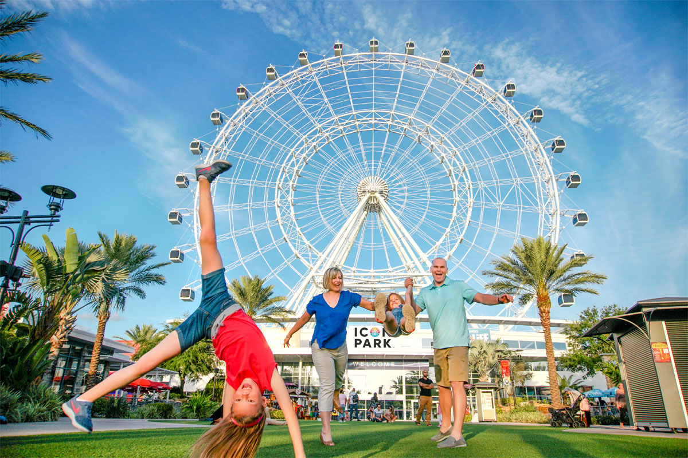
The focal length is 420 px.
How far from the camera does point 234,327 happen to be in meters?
2.79

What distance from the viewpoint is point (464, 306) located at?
4.66m

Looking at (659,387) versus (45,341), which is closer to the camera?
(659,387)

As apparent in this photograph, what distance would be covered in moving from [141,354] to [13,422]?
2835 cm

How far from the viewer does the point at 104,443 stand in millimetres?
4020

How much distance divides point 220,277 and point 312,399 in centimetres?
2930

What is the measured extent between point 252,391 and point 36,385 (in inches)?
484

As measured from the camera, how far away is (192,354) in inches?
1073

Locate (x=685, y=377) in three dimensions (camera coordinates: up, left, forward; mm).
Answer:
(-2919, -6699, 8258)

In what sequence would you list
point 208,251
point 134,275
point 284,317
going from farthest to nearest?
point 284,317
point 134,275
point 208,251

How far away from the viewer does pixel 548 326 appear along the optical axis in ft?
62.4

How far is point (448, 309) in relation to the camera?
4.40 m

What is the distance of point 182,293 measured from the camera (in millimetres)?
25156

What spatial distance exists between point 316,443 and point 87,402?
260cm

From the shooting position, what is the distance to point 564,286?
19.7 metres

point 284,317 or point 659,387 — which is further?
point 284,317

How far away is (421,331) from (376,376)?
6.74 m

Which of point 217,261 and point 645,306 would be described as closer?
point 217,261

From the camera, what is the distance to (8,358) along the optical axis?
10602 millimetres

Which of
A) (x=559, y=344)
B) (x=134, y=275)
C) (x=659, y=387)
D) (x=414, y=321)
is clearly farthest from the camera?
(x=559, y=344)

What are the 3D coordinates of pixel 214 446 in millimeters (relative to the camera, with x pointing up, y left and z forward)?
(-1176, 700, 2270)

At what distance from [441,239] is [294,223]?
10.3 metres

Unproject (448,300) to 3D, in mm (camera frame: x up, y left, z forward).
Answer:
(-754, -1099, 4445)
